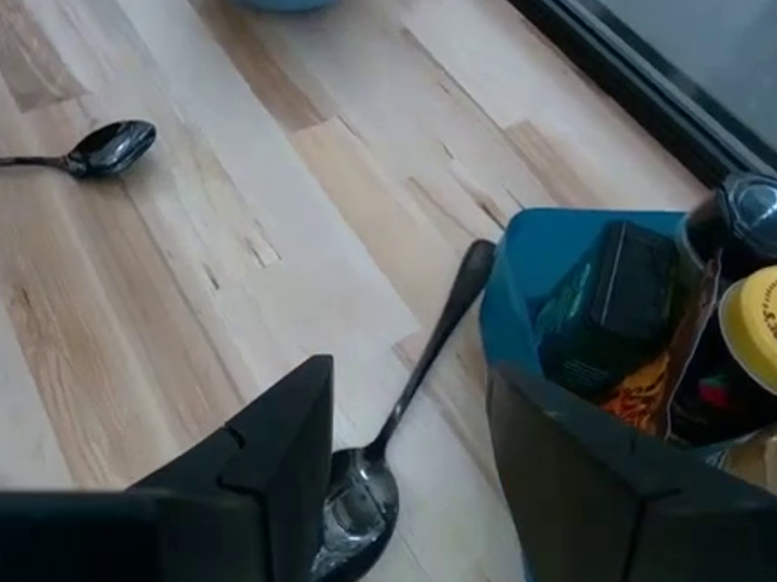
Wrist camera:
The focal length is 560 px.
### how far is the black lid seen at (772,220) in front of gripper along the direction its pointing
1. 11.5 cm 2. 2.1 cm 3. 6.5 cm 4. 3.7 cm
1

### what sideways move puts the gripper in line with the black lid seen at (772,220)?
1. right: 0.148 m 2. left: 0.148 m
1

